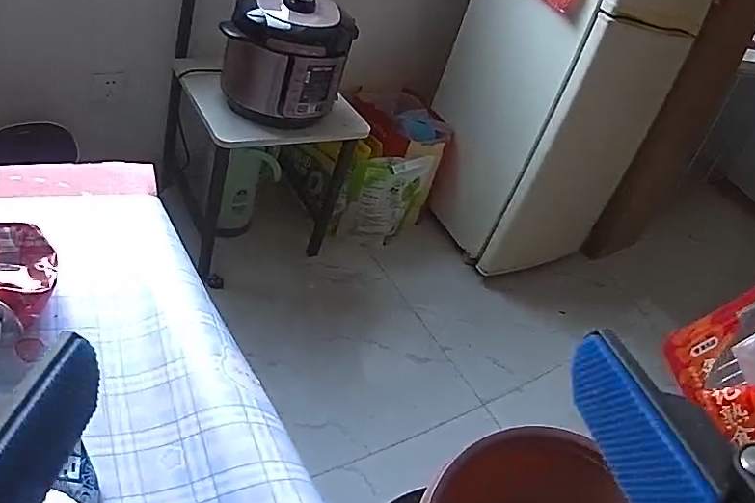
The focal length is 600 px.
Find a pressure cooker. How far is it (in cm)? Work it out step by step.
Pixel: (285, 36)
Opposite edges: (223, 33), (342, 71)
Apparent span = √((342 - 223)² + (71 - 33)²) = 125 px
Real span ≈ 26.3 cm
Distance from the camera = focal length · real span / apparent span = 600 · 26.3 / 125 = 126.2 cm
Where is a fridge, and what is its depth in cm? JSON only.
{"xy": [548, 96], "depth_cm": 141.5}
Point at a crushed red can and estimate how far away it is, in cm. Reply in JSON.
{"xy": [7, 267], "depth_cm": 42.3}
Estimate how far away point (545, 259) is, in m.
1.81
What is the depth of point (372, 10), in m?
1.67
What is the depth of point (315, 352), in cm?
135.8
